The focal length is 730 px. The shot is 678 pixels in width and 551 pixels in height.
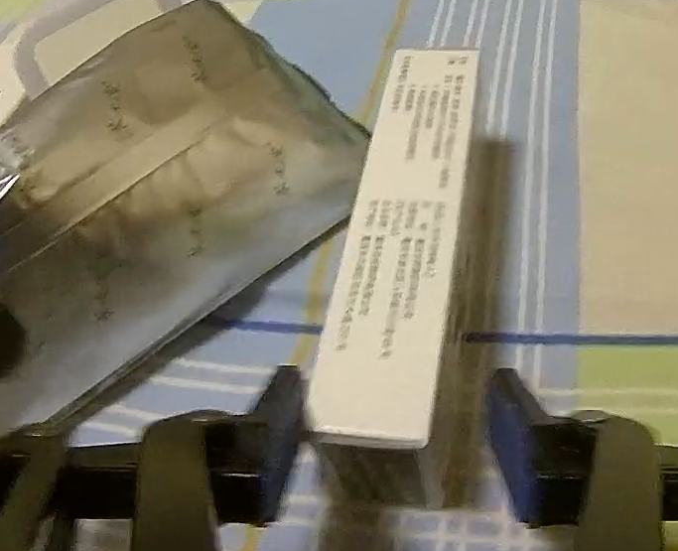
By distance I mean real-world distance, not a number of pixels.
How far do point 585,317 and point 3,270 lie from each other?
0.486 ft

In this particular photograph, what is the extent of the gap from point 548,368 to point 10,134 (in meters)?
0.148

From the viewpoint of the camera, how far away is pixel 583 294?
0.192m

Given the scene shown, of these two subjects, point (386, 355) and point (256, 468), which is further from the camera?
point (386, 355)

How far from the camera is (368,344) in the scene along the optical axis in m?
0.126

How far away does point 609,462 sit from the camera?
0.272 ft

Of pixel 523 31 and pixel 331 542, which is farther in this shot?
pixel 523 31

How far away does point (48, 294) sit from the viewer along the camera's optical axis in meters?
0.173

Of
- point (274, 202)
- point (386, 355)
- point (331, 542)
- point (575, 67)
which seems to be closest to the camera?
point (386, 355)

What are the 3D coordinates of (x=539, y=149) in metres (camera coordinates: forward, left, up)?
(0.228, -0.064, 0.040)

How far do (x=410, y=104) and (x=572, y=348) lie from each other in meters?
0.075

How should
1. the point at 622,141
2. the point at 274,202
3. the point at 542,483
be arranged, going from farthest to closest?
the point at 622,141, the point at 274,202, the point at 542,483

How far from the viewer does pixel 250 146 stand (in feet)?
0.645

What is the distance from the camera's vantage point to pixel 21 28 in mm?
348

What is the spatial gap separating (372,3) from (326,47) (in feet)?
0.113

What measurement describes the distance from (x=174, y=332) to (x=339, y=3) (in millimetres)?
175

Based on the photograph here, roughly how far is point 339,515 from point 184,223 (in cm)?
8.1

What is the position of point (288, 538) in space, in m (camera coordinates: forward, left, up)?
(0.164, 0.012, -0.061)

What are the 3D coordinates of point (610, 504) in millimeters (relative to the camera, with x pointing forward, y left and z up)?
(74, -29, -25)

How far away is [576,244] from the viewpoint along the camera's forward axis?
0.663 feet

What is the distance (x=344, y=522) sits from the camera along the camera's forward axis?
6.48 inches

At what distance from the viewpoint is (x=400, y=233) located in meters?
0.139

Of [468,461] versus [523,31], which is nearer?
[468,461]
